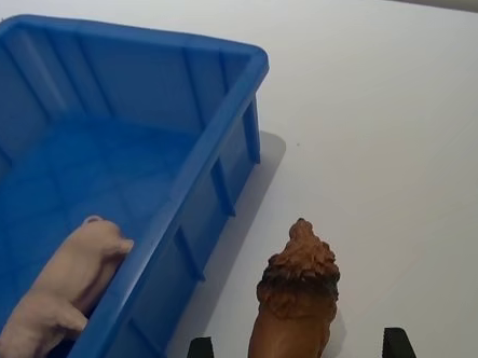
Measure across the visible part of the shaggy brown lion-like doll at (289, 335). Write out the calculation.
Physical span ≈ 3.1 cm
Opposite edges: (253, 326), (326, 344)
Span in the image = √((326 - 253)² + (344 - 326)²) = 75 px
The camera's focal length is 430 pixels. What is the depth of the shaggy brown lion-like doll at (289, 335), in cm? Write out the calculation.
Depth = focal length × physical span / span in the image = 430 × 3.1 / 75 = 17.8 cm
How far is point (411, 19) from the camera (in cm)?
38.7
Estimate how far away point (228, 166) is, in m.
0.236
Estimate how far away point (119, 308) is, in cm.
15.2
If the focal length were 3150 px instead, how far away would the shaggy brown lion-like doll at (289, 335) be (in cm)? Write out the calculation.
Depth = focal length × physical span / span in the image = 3150 × 3.1 / 75 = 130.2 cm
